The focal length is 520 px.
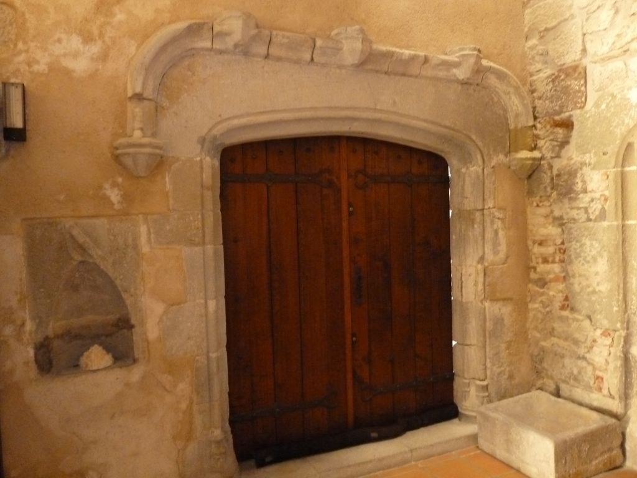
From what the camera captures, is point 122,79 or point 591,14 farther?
point 591,14

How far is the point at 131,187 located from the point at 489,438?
2.40m

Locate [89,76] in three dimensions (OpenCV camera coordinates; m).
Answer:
(-1.01, -0.72, 2.33)

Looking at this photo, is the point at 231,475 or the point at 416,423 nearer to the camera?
the point at 231,475

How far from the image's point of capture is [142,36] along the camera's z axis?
7.95 ft

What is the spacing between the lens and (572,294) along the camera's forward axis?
3.21 meters

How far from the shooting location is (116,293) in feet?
7.91

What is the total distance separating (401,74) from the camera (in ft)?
9.87

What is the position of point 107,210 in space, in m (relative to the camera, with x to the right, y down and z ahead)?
(-0.95, -0.13, 2.37)

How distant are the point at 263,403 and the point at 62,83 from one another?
75.2 inches

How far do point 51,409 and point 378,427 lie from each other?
1.80 m

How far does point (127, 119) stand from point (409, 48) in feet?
5.35

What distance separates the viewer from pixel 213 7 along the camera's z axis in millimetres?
2559

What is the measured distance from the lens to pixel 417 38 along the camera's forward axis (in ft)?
10.0

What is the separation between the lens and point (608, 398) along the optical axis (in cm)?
300

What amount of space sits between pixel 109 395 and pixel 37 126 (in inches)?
48.5

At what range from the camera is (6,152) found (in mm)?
2203

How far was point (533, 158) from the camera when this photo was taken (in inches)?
130

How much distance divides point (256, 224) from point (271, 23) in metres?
1.05

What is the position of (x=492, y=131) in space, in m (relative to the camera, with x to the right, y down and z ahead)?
(1.09, -0.67, 3.29)

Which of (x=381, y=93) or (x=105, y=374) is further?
(x=381, y=93)
